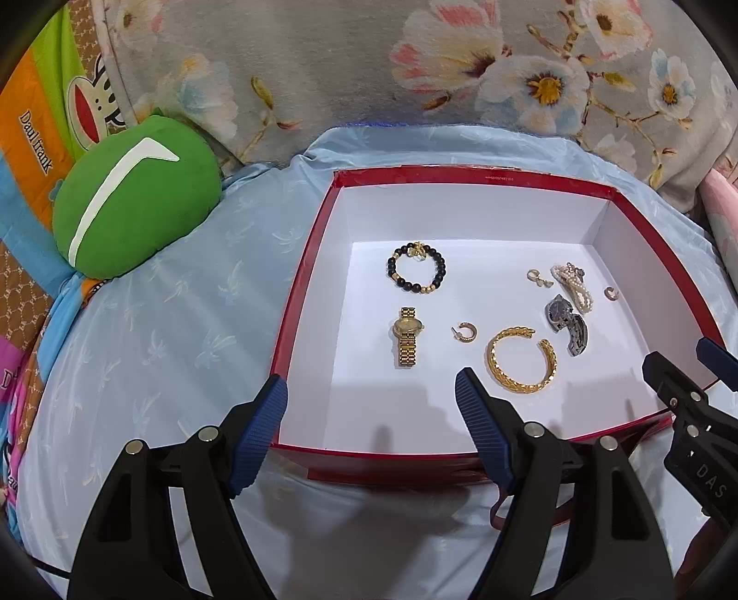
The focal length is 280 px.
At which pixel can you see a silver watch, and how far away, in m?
(566, 324), 0.215 m

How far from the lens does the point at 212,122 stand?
1.273ft

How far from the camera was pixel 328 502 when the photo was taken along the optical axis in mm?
149

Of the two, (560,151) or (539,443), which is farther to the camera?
(560,151)

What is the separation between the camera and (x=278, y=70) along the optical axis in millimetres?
326

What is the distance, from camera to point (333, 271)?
9.21 inches

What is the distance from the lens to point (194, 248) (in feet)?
1.148

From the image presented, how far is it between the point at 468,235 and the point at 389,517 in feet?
0.914

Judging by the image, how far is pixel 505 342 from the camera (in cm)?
21.5

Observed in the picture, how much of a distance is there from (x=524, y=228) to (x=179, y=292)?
0.418m

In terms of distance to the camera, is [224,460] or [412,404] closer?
[224,460]

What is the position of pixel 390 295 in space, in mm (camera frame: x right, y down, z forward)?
(20, -4, 261)

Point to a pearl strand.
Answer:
(572,286)

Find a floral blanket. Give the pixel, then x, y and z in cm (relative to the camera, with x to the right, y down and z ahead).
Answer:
(369, 60), at (0.1, -36.6, 32.2)

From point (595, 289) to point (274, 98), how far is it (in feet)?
1.761

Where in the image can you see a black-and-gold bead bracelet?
[416, 273]

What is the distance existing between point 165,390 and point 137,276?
0.811 feet

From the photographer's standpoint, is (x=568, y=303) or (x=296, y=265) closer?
(x=568, y=303)

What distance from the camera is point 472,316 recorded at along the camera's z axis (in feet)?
0.773

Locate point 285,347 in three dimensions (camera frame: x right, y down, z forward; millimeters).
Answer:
(-41, 23, 135)

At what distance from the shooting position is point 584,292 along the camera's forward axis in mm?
231

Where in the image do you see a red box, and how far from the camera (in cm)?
(300, 286), 16.1 cm

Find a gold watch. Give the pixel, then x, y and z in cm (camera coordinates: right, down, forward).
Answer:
(407, 335), at (3.1, 2.9, 22.5)
